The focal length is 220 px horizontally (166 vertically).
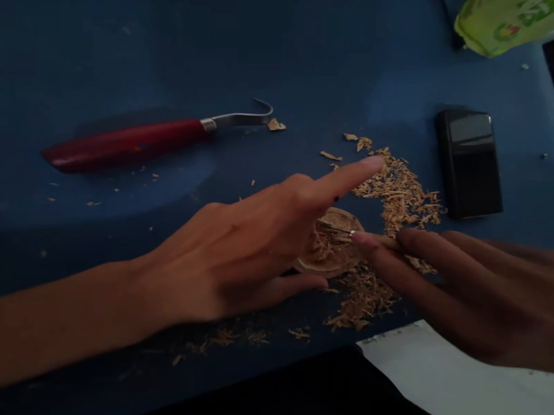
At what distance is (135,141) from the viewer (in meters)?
0.134

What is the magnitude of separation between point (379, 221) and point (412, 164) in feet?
0.311

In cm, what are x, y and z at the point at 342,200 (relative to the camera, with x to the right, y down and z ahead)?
(6.2, -0.9, 20.4)

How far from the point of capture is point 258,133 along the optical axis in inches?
7.20

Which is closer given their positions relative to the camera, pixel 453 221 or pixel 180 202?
pixel 180 202

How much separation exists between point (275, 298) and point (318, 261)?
0.063m

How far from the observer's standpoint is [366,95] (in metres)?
0.218

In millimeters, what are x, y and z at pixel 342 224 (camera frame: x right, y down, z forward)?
(57, 19, 187)

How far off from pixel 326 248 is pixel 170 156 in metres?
0.159

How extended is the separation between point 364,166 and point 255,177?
0.101m

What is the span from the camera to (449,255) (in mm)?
111

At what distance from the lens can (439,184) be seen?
245 mm

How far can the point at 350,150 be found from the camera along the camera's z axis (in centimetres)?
20.8

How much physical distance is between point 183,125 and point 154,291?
0.135 metres

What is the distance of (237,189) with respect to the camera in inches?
6.99

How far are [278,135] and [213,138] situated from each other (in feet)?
0.185

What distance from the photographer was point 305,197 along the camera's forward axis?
95mm

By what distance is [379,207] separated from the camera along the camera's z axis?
21.9 cm

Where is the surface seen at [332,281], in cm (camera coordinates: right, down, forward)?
(5.1, 9.0, 20.3)
